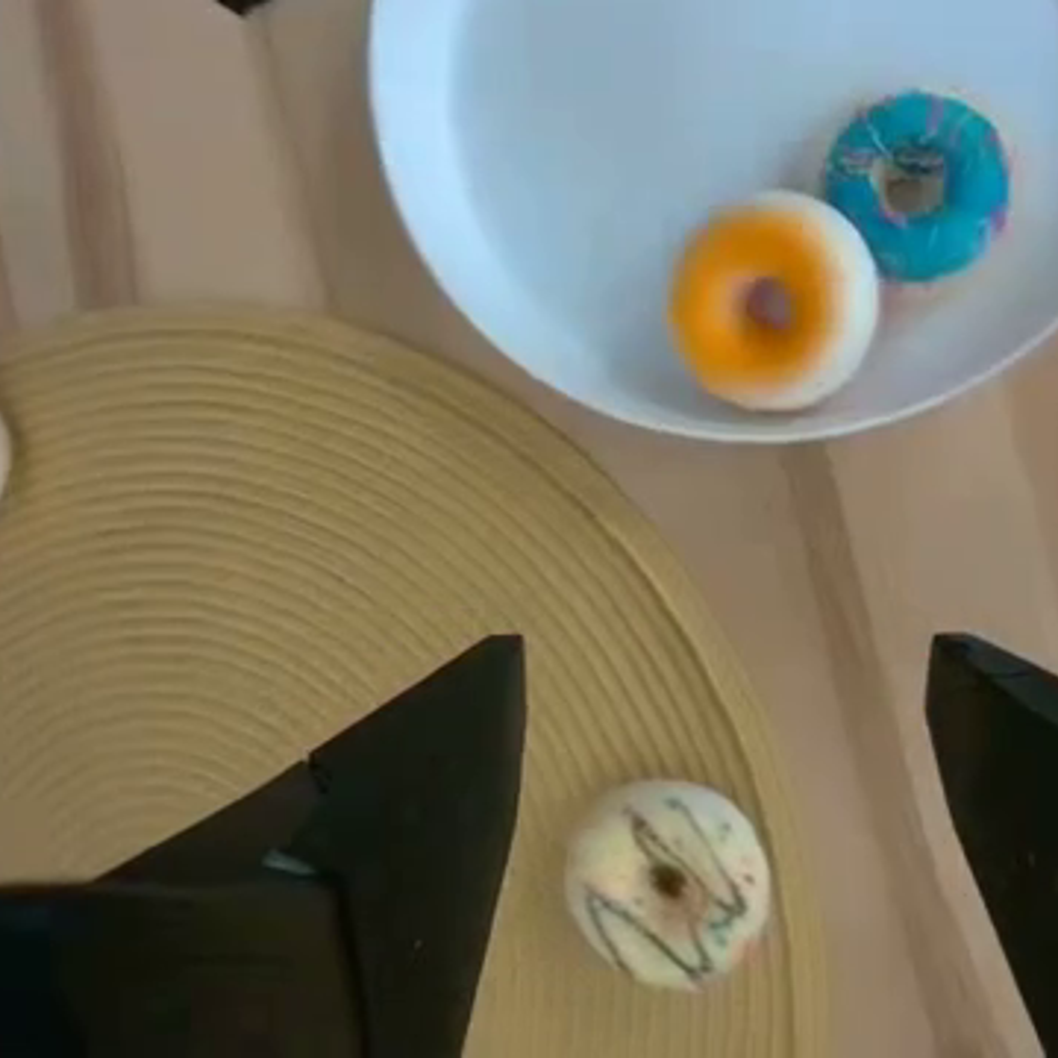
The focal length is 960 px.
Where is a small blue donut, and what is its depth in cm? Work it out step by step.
Pixel: (918, 160)
Edge pixels: (872, 110), (978, 255)
Apparent size = √((978 - 872)² + (255 - 110)²) = 180 px
Physical size ≈ 4.1 cm
Distance = focal length × physical size / apparent size = 960 × 4.1 / 180 = 21.9 cm
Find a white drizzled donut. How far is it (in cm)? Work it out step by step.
Pixel: (671, 877)
Edge pixels: (596, 808), (742, 953)
Apparent size = √((742 - 596)² + (953 - 808)²) = 206 px
Physical size ≈ 4.7 cm
Distance = focal length × physical size / apparent size = 960 × 4.7 / 206 = 21.9 cm
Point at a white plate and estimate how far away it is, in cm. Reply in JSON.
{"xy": [586, 119], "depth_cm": 24.9}
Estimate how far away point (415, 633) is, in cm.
25.7
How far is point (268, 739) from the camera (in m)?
0.264
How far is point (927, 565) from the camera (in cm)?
23.5
